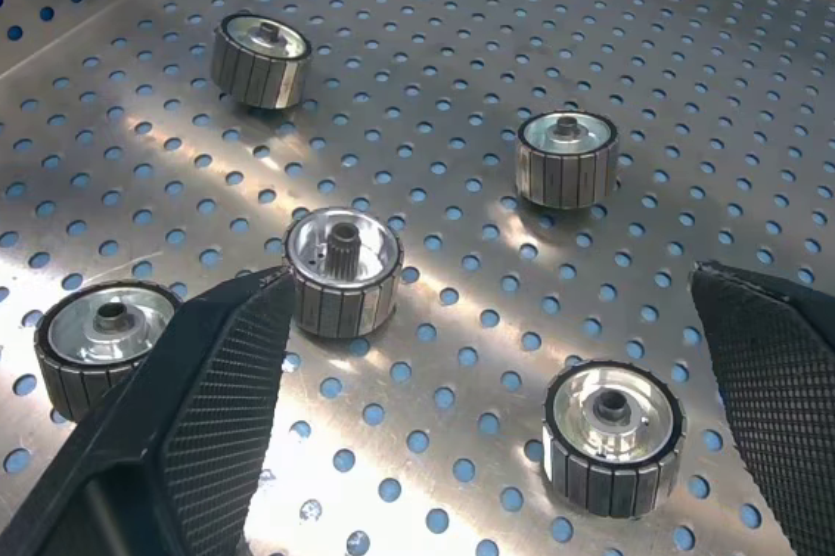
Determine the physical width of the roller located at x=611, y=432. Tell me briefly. Roughly 3.7 centimetres.
